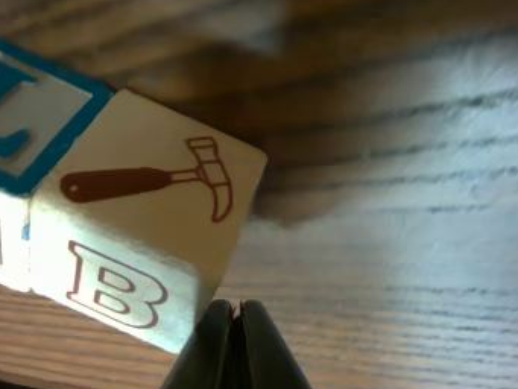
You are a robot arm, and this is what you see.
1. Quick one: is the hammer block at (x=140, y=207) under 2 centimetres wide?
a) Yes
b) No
b)
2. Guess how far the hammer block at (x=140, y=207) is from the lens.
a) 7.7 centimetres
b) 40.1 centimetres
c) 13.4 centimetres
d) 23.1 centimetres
a)
